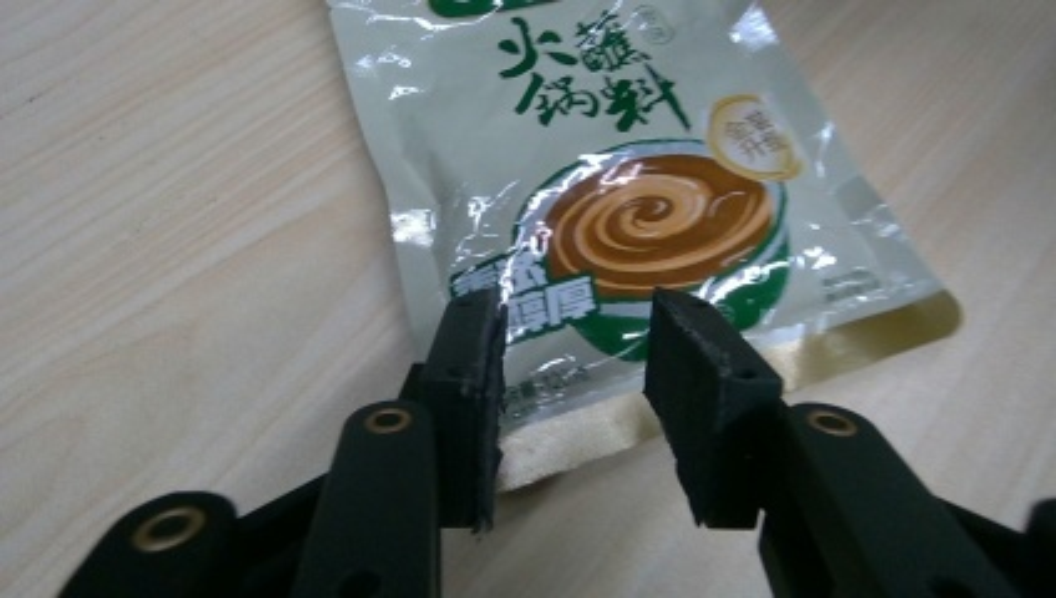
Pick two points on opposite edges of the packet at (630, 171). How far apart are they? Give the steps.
Physical size ~ 12.8 cm
Edge pixels: (398, 253), (818, 105)
Apparent size = sqrt((818 - 398)**2 + (253 - 105)**2) = 445 px
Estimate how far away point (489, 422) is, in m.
0.082
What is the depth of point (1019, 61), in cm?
17.9
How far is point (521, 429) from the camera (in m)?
0.118
